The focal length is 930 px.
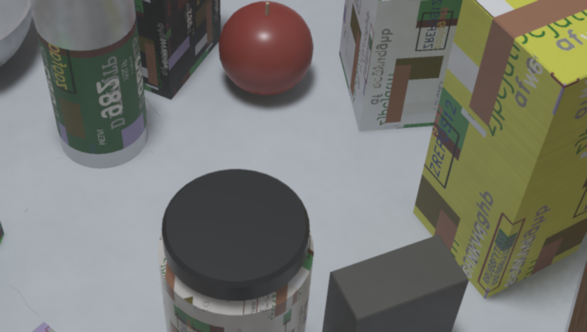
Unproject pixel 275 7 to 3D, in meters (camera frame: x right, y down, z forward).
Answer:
(-0.013, -0.112, 0.656)

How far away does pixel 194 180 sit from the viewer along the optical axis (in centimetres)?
44.2

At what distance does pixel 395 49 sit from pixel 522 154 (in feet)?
0.493

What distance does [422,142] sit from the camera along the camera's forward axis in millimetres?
663

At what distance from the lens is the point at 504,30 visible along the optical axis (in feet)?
1.515

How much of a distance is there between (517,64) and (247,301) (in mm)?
178

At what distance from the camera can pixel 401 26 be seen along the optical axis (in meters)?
0.594

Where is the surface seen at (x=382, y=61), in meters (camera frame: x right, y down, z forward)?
(0.059, -0.069, 0.616)

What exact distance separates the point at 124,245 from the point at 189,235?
0.183 m

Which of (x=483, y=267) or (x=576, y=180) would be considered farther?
(x=483, y=267)

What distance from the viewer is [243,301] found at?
1.373 feet

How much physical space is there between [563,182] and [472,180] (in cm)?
5.2

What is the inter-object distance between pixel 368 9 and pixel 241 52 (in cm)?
9.6

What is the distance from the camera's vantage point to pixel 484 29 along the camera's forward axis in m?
0.475

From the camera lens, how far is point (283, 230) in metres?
0.426

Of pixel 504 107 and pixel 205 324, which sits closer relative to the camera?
pixel 205 324

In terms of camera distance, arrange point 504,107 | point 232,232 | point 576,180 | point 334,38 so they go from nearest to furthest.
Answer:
point 232,232
point 504,107
point 576,180
point 334,38

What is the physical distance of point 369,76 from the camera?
24.58 inches

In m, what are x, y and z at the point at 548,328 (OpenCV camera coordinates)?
(0.155, 0.099, 0.567)

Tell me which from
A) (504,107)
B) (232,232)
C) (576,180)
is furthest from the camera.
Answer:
(576,180)

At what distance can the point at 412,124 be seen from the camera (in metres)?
0.668

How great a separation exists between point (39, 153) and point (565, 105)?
0.360 m

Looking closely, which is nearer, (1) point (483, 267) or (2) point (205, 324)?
(2) point (205, 324)
